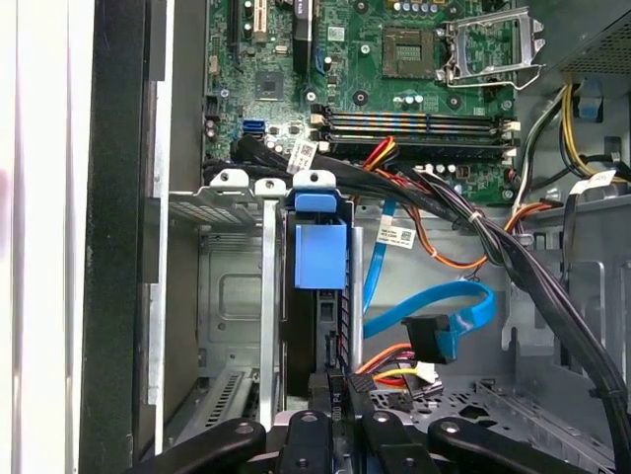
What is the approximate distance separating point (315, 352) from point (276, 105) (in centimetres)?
20.8

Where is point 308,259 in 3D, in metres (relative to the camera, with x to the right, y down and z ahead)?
(-0.002, 0.007, 0.159)

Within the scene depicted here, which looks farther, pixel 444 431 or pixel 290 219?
pixel 290 219

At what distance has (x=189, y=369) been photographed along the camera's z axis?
0.886ft

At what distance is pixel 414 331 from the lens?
0.128 m

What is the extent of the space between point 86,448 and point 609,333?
25.7 centimetres

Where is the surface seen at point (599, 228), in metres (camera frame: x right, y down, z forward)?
(0.166, -0.007, 0.224)

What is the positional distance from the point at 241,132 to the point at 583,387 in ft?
0.942

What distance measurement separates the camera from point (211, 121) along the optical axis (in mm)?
290

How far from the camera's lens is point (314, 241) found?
0.524ft

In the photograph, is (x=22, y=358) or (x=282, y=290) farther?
(x=22, y=358)

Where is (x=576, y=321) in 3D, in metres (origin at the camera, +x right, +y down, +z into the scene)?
(0.137, 0.042, 0.202)

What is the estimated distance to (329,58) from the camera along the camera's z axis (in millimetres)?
296

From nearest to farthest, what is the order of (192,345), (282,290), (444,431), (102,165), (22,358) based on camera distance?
1. (444,431)
2. (102,165)
3. (282,290)
4. (192,345)
5. (22,358)

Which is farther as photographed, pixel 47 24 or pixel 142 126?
pixel 47 24

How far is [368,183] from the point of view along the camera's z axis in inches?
9.28

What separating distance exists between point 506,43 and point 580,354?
24.9cm

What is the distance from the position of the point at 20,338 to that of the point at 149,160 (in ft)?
0.837

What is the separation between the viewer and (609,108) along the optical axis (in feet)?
1.078

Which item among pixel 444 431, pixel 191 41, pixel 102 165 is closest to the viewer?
pixel 444 431

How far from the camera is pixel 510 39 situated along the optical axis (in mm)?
311

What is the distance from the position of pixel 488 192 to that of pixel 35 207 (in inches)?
14.19

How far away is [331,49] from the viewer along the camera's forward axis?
0.308 m
